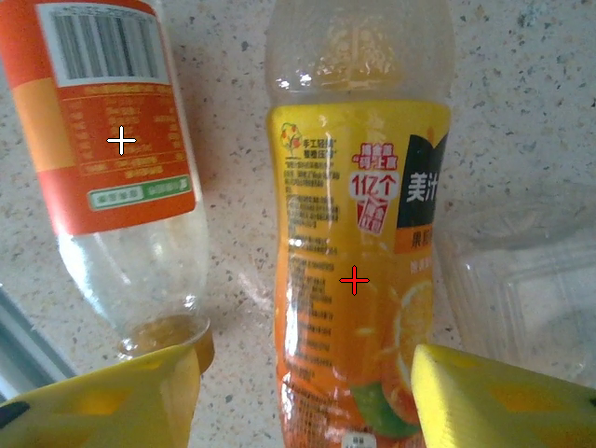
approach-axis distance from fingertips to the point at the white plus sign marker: 0.05 metres
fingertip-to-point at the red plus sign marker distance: 0.03 metres
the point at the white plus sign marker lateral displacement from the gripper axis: 0.06 metres to the left
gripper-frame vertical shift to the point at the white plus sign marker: 0.04 metres up
